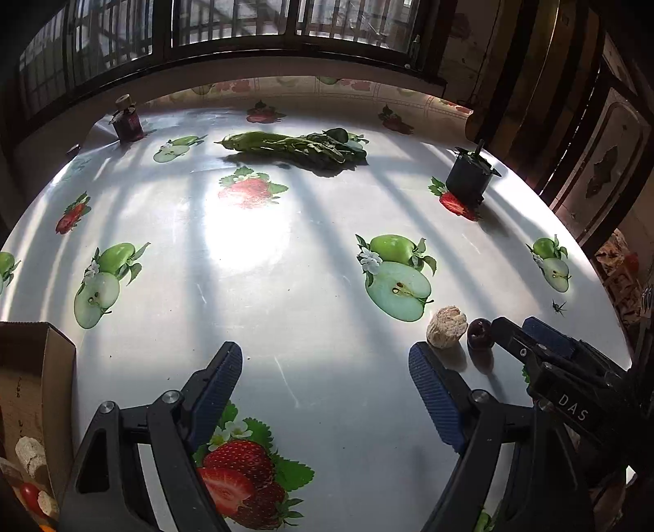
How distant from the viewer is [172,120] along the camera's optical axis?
0.369 meters

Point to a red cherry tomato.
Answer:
[30, 493]

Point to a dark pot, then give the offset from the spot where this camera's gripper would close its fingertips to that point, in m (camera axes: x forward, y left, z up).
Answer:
(468, 176), offset (0.146, -0.190, 0.167)

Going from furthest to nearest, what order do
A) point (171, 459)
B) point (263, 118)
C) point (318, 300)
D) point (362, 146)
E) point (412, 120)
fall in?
point (412, 120)
point (263, 118)
point (362, 146)
point (318, 300)
point (171, 459)

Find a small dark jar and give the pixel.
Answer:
(128, 123)

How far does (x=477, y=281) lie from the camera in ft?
0.707

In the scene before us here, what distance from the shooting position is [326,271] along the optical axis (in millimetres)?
197

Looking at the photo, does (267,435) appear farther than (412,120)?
No

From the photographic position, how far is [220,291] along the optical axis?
17.3cm

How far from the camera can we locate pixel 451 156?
401 mm

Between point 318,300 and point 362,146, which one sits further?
point 362,146

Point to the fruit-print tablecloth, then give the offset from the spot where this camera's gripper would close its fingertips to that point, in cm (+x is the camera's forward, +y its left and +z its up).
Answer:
(286,295), offset (4.9, 2.8, 2.1)

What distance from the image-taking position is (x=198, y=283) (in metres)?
0.174

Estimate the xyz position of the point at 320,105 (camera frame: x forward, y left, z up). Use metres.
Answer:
(0.418, 0.011, 0.339)

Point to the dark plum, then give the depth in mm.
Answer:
(479,334), 162 mm

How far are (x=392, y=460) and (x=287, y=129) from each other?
442 mm

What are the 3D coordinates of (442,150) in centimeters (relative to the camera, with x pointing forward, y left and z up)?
(41.2, -23.0, 24.6)

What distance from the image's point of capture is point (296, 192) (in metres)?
0.254

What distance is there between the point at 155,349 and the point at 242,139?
0.871 feet

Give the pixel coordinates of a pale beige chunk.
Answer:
(31, 454)

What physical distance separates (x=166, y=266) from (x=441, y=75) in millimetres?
1386

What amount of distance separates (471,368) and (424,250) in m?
0.119

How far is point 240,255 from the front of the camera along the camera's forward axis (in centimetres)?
19.5
